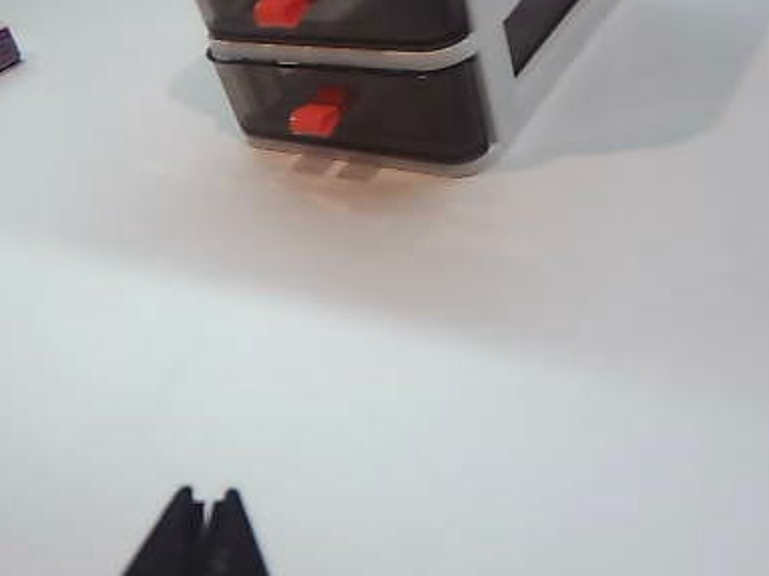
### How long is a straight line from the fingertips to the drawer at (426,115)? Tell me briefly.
Roughly 10.6 inches.

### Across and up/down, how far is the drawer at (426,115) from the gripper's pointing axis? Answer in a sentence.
Shift 2.1 inches to the right and 3.3 inches down.

